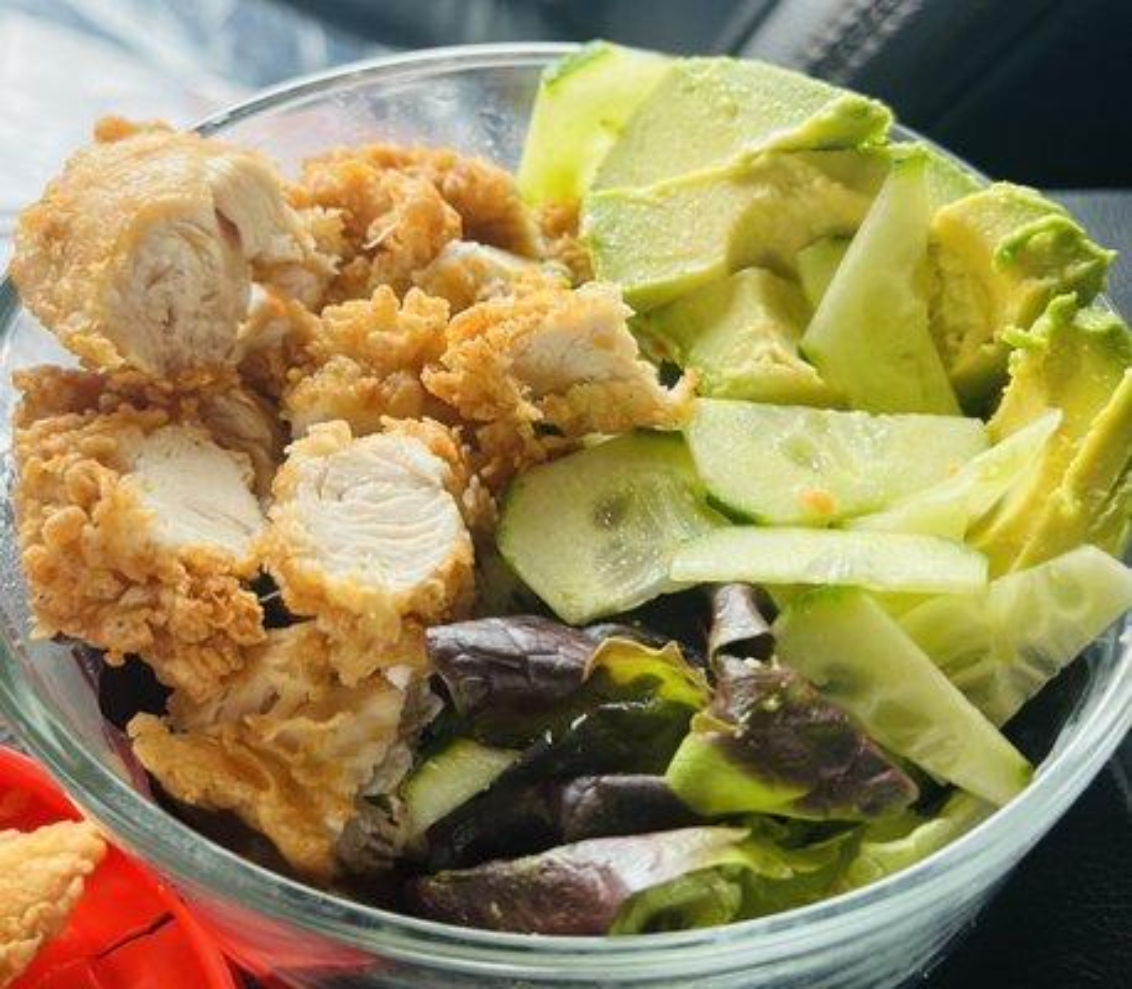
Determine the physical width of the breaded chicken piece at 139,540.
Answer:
Approximately 0.037 m.
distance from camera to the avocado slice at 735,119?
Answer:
The avocado slice at 735,119 sits about 0.444 m away.
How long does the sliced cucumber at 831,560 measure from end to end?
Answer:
close to 0.044 m
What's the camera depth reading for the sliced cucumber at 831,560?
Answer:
I'd estimate 0.380 m.
